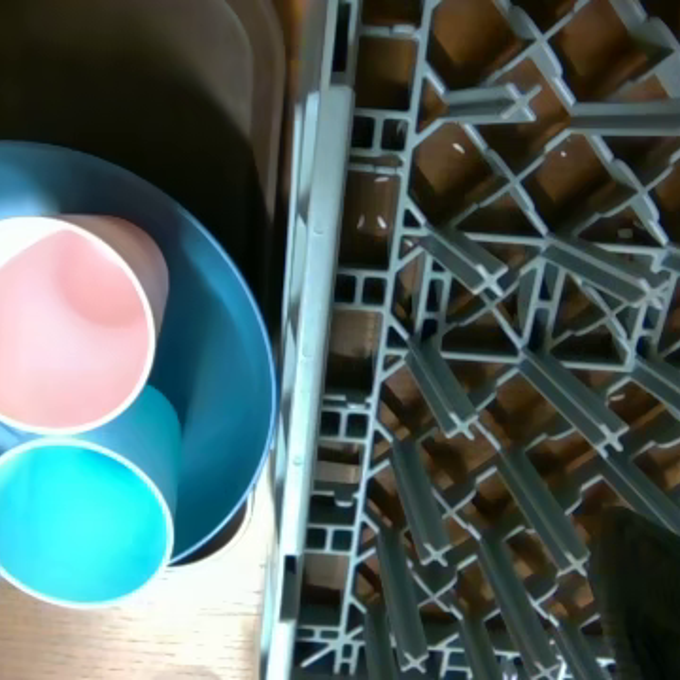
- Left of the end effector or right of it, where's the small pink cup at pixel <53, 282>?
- left
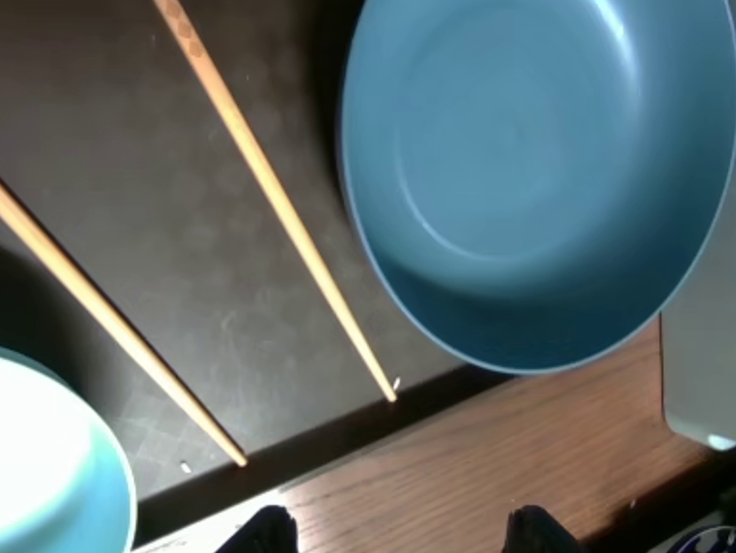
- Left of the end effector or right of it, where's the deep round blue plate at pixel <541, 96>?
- right
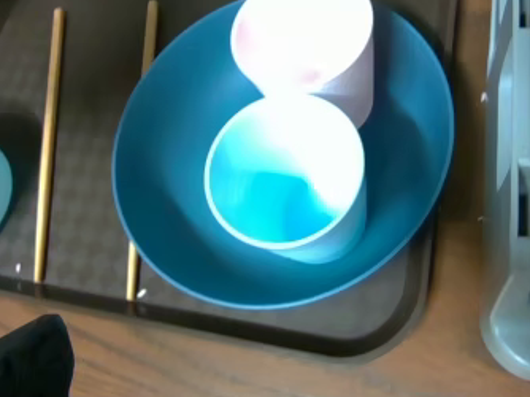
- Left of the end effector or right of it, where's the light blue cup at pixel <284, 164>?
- left
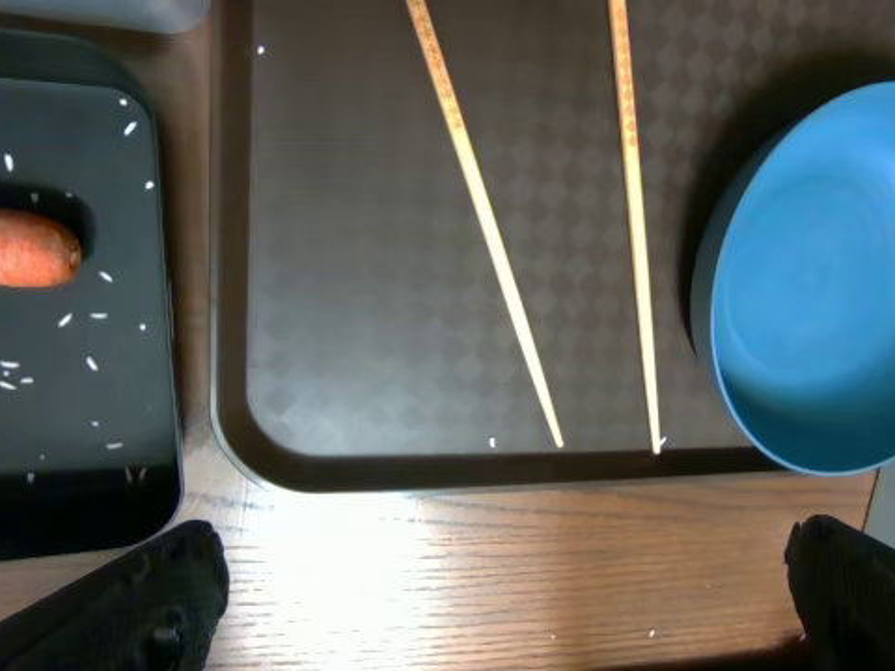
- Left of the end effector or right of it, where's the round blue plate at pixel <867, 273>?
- right
